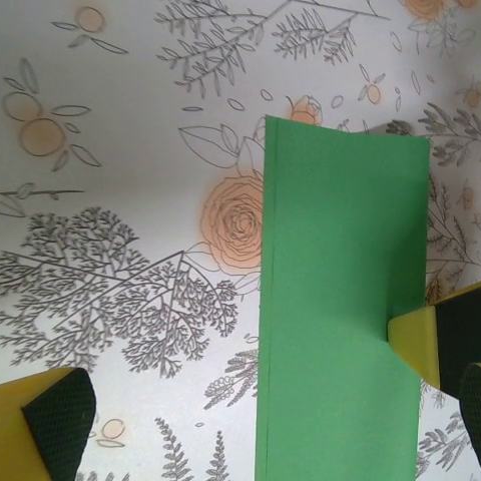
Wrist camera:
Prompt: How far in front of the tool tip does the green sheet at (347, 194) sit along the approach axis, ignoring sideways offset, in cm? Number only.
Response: 11.0

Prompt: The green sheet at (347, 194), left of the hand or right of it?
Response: right

